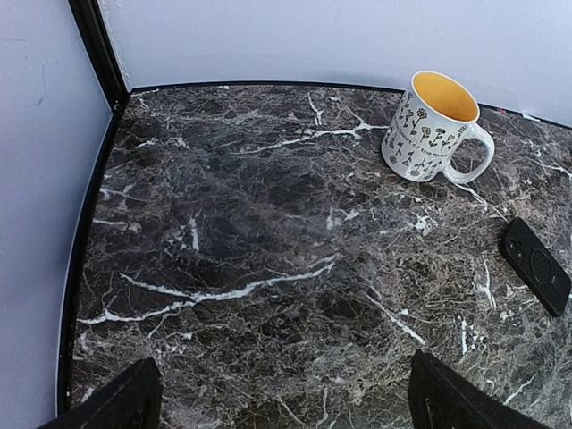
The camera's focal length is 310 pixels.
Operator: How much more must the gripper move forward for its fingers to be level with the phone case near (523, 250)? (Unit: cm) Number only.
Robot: 21
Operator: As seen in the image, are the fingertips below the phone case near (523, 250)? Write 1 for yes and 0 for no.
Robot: 1
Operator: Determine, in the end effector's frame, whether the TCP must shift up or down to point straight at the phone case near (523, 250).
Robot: down
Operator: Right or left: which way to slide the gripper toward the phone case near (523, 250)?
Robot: right
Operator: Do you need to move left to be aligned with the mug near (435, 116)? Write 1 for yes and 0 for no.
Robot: 0
